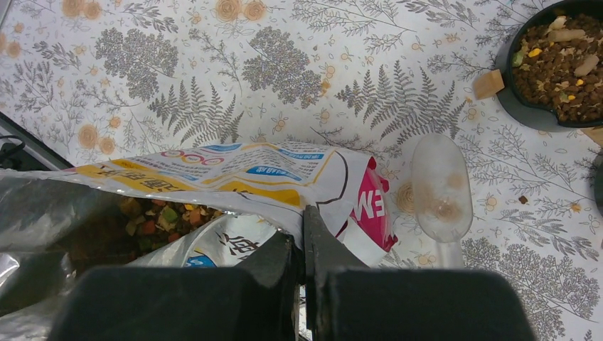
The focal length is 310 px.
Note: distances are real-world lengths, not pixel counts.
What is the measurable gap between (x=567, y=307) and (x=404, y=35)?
0.371m

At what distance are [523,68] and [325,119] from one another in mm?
224

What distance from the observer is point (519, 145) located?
356 mm

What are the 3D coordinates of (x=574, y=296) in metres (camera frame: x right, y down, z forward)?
(0.305, 0.138, 0.343)

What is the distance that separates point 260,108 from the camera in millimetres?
427

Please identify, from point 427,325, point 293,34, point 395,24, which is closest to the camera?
point 427,325

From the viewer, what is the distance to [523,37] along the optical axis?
31.7 centimetres

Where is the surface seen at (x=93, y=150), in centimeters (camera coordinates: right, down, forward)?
(-34.0, -3.8, 49.1)

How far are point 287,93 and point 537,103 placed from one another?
0.285 metres

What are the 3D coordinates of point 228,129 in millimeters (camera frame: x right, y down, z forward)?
(-108, -63, 438)

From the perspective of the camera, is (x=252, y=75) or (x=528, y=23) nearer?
(x=528, y=23)

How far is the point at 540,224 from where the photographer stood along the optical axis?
35.1 cm

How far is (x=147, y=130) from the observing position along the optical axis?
467 mm

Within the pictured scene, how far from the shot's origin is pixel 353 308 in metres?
0.031

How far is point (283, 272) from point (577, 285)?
426 mm

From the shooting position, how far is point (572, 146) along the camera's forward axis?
1.128 feet

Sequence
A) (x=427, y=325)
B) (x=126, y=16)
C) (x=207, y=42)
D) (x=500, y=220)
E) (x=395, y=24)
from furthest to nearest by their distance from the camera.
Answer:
(x=126, y=16), (x=207, y=42), (x=395, y=24), (x=500, y=220), (x=427, y=325)

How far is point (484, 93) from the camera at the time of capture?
0.338 metres

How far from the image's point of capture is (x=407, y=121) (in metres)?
0.384

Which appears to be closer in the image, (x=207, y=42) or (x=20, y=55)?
(x=207, y=42)

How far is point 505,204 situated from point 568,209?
0.065 metres

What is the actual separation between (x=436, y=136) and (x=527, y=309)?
0.227 meters
